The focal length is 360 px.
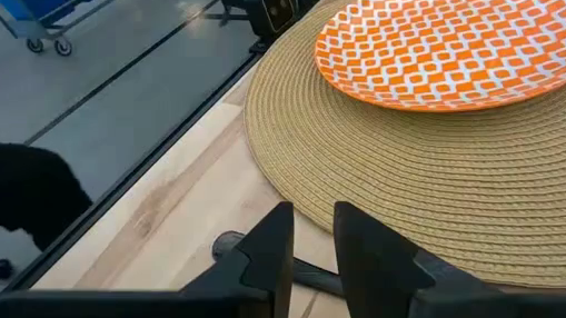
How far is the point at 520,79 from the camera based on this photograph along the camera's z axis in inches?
9.41

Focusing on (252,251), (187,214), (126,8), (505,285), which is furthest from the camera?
(126,8)

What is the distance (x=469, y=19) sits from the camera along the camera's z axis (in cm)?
30.7

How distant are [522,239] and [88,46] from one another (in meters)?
2.919

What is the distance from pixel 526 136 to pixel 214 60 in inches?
78.17

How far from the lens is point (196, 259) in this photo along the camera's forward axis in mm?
213

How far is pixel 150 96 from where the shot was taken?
194.7 centimetres

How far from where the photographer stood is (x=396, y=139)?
0.235 metres

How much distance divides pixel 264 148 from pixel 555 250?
0.172 metres

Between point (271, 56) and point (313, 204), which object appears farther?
point (271, 56)

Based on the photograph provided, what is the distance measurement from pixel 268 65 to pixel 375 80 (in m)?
0.101

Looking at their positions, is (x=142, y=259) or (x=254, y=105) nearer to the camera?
(x=142, y=259)

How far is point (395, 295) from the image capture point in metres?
0.065

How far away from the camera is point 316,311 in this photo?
175mm

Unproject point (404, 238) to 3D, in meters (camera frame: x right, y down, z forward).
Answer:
(0.026, 0.017, 0.079)

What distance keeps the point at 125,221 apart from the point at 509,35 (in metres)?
0.318

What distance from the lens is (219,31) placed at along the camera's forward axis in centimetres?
226.5

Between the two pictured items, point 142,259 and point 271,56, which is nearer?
point 142,259

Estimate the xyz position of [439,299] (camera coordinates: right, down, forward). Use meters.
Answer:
(0.023, 0.021, 0.054)

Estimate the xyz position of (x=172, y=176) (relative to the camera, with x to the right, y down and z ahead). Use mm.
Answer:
(-81, 13, 264)

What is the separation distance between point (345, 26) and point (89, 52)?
2.601 m

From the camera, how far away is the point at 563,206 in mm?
177

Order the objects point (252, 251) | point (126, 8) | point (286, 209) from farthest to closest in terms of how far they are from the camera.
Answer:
1. point (126, 8)
2. point (286, 209)
3. point (252, 251)
